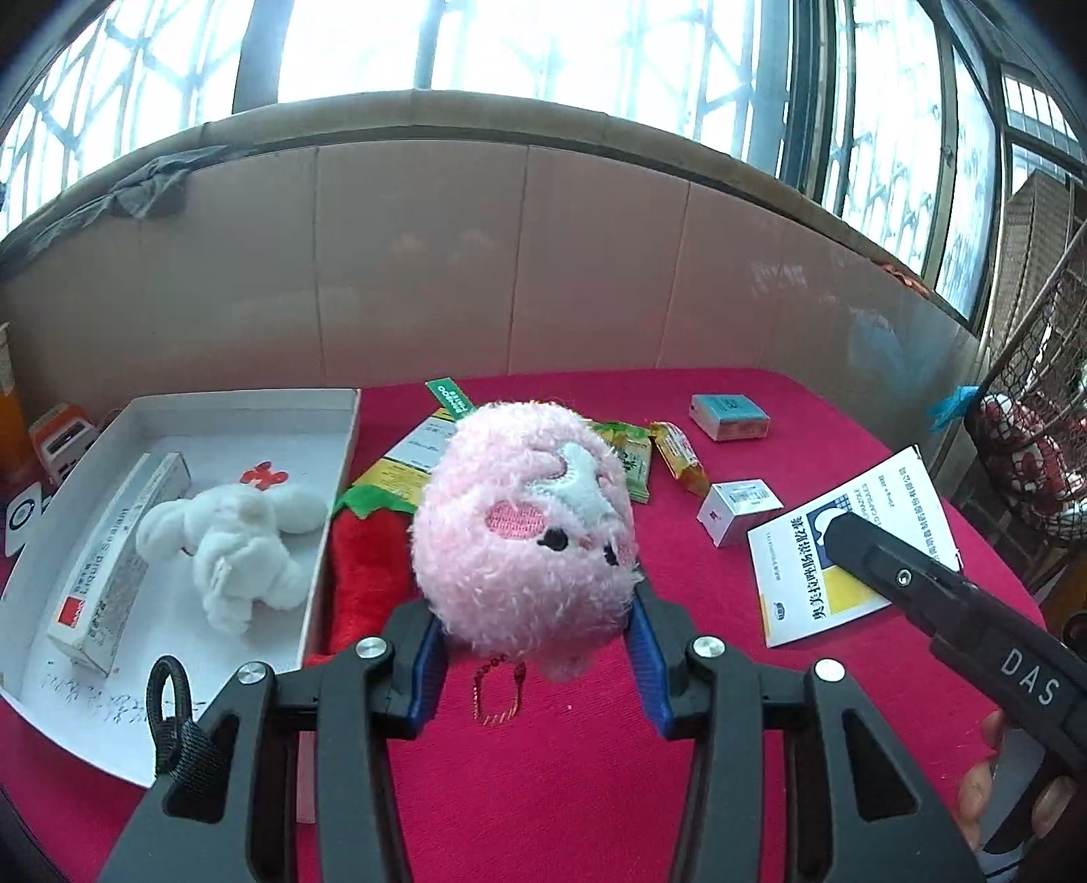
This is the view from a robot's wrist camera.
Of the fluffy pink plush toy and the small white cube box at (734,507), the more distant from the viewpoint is the small white cube box.
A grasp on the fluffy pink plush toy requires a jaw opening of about 54 millimetres.
